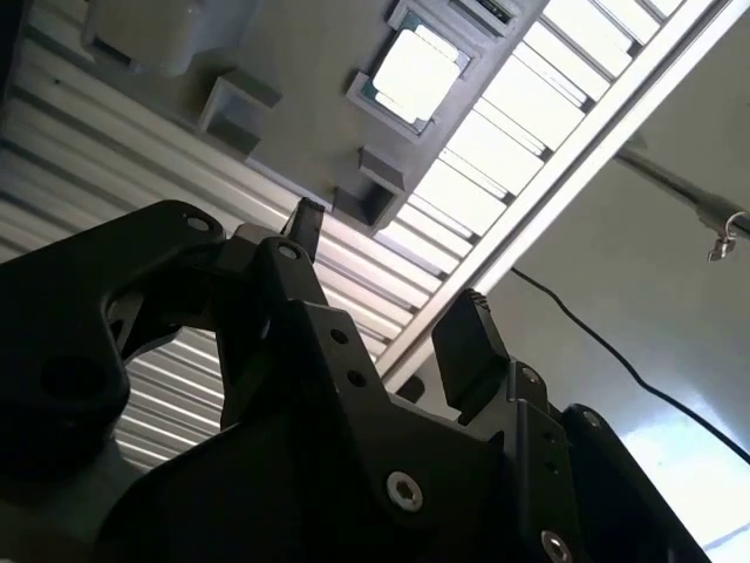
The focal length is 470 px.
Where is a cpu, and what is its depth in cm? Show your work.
Location: (411, 73)
Edge pixels: (388, 110), (439, 35)
Apparent size = √((439 - 388)² + (110 - 35)²) = 91 px
Actual size ≈ 5.2 cm
Depth = focal length · actual size / apparent size = 470 · 5.2 / 91 = 26.9 cm
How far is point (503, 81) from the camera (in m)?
0.299
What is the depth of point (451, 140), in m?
0.319
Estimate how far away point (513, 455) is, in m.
0.082
